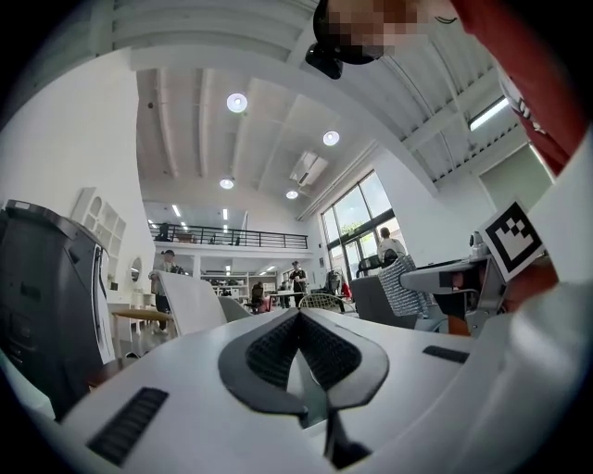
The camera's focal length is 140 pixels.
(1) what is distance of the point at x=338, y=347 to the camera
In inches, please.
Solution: about 2.5 inches
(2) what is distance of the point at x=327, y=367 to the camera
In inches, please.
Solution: about 2.7 inches
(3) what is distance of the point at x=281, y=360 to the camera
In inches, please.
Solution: about 3.0 inches
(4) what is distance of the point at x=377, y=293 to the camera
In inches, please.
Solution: about 26.4 inches
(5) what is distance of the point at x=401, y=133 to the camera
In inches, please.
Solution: about 51.4 inches
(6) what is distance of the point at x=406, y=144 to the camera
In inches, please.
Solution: about 54.9 inches
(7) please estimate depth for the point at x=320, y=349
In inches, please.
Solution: about 3.0 inches
